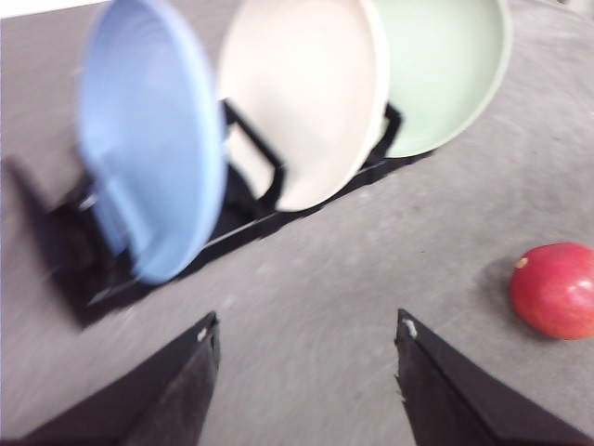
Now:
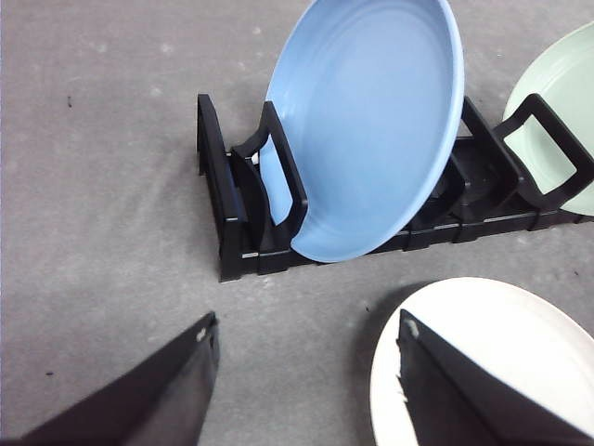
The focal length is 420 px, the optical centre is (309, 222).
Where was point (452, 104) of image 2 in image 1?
[205, 111]
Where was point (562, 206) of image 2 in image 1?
[387, 155]
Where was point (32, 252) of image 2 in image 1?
out of view
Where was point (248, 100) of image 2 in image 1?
[75, 144]
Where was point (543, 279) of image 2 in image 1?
[387, 222]
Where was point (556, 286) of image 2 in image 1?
[400, 225]
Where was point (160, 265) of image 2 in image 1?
[15, 335]
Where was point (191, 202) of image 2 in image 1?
[35, 263]
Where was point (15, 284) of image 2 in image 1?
out of view
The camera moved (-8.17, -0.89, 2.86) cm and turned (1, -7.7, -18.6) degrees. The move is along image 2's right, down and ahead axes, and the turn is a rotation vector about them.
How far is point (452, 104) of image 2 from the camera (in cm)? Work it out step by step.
In image 1: (205, 111)
Lens distortion: small
Without the rotation = (205, 111) rotated by (-1, 7.7, 18.6) degrees = (301, 103)
Parallax in x = 301 - 452 = -151 px
Pixels from centre = 301 - 309 = -8 px
Depth = (focal length * move right - pixels from centre * move ahead) / parallax = (420 * (-8.17) - (-8) * 2.86) / (-151) = (-3431.4 - (-22.88)) / (-151) = -3408.52 / (-151) = 22.6 cm
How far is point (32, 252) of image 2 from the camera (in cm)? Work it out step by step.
In image 1: out of view, so can't triangulate
Depth by eye ~ 30.1 cm
